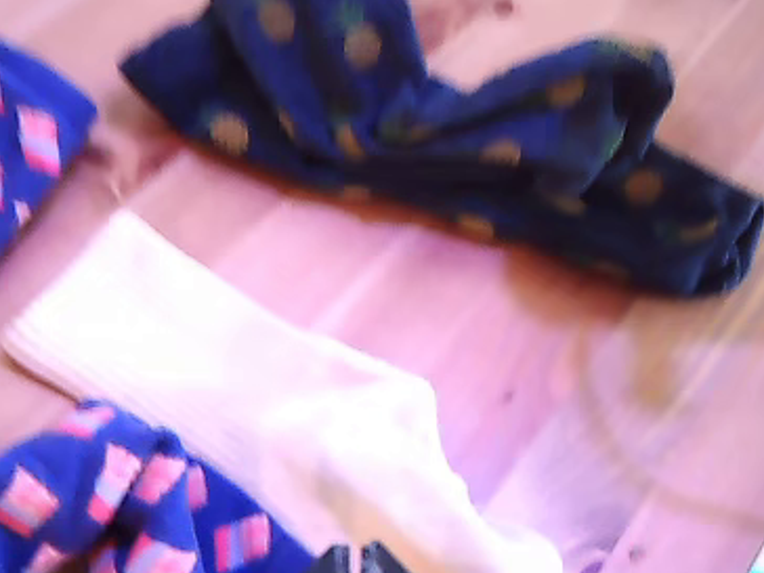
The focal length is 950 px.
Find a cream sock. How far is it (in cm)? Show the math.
Position in the image: (322, 429)
Opposite edges: (271, 511), (362, 352)
Size in pixels = sqrt((362 - 271)^2 + (511 - 352)^2) = 183 px
Physical size: about 6.6 cm
Depth = focal length * physical size / size in pixels = 950 * 6.6 / 183 = 34.3 cm
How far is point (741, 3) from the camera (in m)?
0.480
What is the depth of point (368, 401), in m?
0.334
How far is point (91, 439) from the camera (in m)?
0.265
